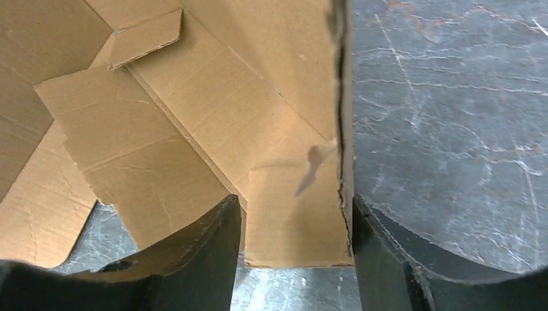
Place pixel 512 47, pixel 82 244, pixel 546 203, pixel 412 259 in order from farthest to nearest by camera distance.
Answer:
pixel 82 244, pixel 512 47, pixel 546 203, pixel 412 259

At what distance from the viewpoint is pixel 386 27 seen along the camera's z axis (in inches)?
8.48

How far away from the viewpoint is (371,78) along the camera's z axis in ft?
0.683

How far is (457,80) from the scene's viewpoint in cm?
19.1

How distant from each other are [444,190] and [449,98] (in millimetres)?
53

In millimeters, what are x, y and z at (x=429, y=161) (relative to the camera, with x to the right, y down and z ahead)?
(85, 3, 182)

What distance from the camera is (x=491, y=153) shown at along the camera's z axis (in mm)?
173

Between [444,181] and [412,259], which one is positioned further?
[444,181]

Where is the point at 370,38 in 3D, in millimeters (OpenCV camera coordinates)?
(62, -74, 217)

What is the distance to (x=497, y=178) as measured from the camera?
16.9 cm

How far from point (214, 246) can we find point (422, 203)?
4.81 inches

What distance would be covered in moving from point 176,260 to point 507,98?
0.613 feet

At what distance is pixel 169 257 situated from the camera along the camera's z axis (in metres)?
0.082

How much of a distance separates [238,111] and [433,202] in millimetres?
127

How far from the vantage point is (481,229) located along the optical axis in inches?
6.46

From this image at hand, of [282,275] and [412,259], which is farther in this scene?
[282,275]

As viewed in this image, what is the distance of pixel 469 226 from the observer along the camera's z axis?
166 mm

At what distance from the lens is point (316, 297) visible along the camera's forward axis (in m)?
0.180

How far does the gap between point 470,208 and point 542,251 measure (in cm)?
3.6

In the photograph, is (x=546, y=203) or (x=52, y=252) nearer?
(x=546, y=203)

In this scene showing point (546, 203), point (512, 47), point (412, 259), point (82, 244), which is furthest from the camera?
point (82, 244)

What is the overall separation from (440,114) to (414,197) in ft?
0.164

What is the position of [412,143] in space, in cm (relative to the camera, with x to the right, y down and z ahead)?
(7.7, -0.6, 18.8)
